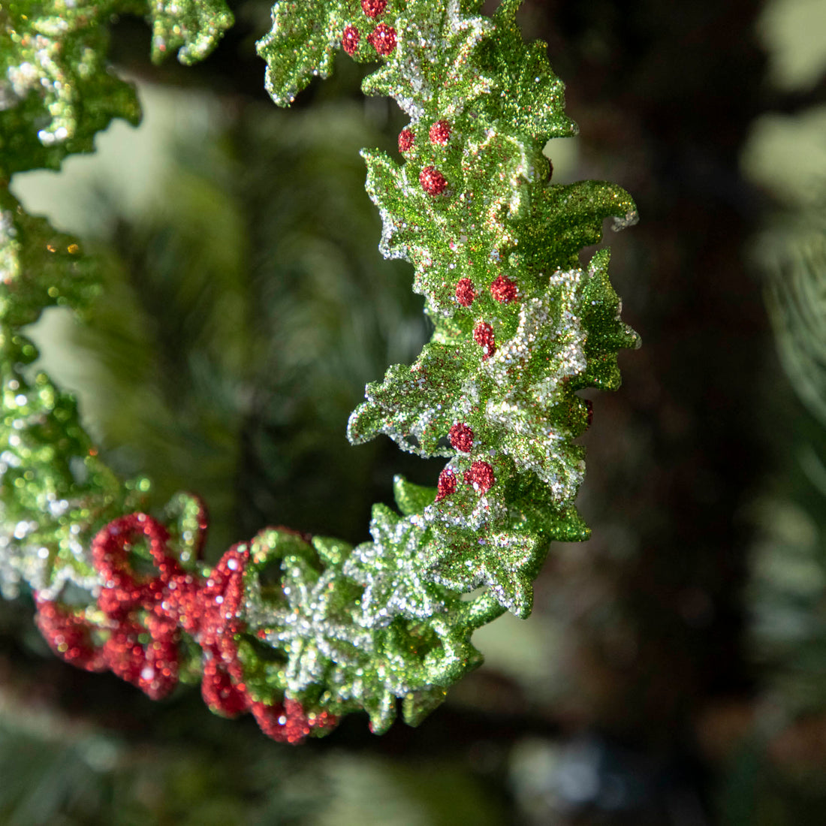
Give the depth of the holly leaf @ column 602, row 327 relative to the camera.
Answer: 11.3 centimetres
what is distance of the star-shaped leaf @ column 394, row 571 to the camera
Answer: 12.5 centimetres
What distance separates the surface at column 585, row 227 from the camera?
Answer: 11.4 centimetres
As seen in the photo, which lies farther from the camera: the red glitter bow @ column 161, row 627 or the surface at column 700, row 85?
Answer: the surface at column 700, row 85
